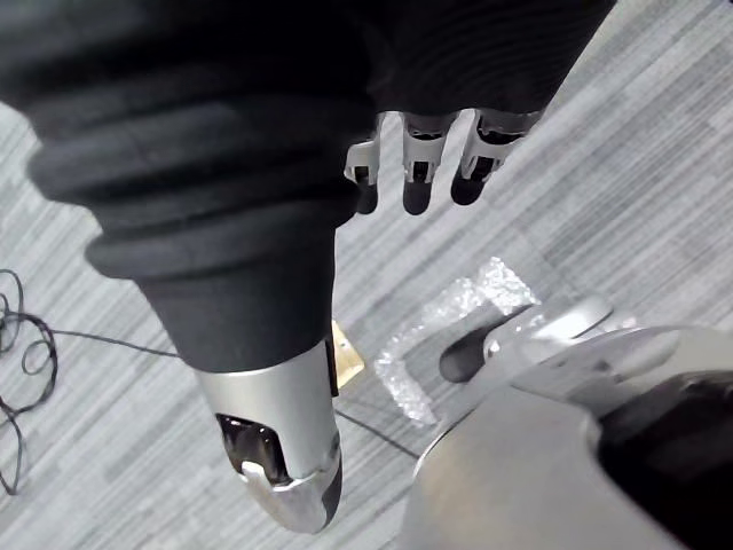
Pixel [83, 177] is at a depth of 0.044 m.
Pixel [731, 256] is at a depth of 0.495 m.
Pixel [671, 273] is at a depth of 0.512 m.
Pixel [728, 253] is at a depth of 0.495 m.
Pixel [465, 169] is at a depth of 0.163 m.
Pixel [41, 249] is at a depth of 0.905 m.
